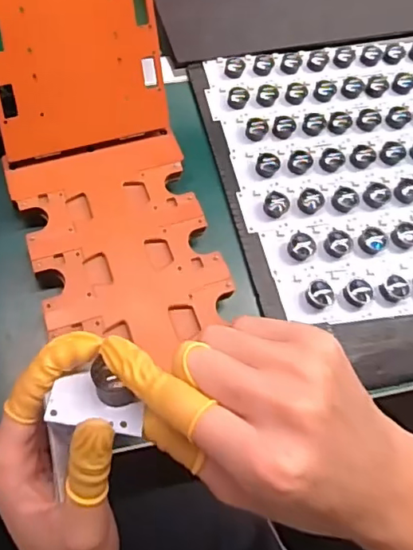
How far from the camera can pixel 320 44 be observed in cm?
59.4

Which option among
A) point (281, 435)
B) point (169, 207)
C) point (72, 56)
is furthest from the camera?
point (169, 207)

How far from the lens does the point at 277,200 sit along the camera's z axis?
0.50 metres

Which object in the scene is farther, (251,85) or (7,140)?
(251,85)

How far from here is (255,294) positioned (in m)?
0.49

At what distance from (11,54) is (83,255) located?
0.19 meters

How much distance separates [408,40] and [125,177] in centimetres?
40.6

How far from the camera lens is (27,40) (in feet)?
1.27

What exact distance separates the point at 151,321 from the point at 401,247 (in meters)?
0.25

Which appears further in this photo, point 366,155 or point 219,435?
point 366,155

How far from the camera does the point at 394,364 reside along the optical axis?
494 mm

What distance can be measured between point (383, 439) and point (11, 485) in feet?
0.58

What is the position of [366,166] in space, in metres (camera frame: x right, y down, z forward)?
(0.159, -0.117, 0.551)

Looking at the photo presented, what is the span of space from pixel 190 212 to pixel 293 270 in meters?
0.11

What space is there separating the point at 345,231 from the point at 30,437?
356 millimetres

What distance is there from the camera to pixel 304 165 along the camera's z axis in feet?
1.74

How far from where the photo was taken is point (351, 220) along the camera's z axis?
531 millimetres

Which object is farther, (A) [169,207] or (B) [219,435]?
(A) [169,207]

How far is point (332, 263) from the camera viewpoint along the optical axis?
1.668 feet

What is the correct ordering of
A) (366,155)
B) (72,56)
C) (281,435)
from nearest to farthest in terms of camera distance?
(281,435) < (72,56) < (366,155)

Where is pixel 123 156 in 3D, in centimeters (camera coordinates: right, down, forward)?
(-7.8, -11.4, 47.0)

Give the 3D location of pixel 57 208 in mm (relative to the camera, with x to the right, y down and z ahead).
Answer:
(-133, -59, 441)

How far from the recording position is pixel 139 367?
25.0 cm
